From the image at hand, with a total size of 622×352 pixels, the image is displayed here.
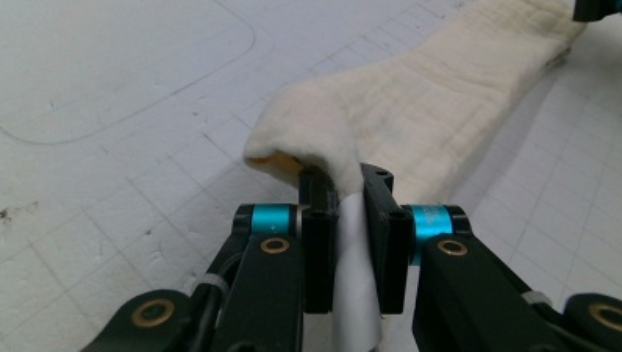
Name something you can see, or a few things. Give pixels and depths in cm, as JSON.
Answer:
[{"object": "towel", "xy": [430, 99], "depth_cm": 19.5}]

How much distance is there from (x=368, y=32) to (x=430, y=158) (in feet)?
0.389

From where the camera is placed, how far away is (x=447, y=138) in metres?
0.179

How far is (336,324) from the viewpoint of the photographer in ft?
0.266

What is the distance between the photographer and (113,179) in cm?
14.3

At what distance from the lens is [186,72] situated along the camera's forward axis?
0.187 meters

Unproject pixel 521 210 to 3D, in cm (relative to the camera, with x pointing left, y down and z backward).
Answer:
(-10.5, 1.7, -16.9)

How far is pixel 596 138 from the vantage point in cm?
21.4

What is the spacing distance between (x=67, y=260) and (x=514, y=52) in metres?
0.277

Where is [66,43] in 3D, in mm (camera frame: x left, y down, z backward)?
(135, -73, -185)

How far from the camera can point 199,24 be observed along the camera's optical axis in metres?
0.213

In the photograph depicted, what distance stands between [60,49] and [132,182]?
0.330 feet

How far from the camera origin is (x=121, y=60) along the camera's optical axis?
0.184 metres

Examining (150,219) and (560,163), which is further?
(560,163)

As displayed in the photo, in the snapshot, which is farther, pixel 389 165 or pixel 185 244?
pixel 389 165

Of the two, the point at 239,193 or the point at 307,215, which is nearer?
the point at 307,215

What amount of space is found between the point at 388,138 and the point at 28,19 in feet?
0.698

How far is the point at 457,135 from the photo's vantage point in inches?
7.13
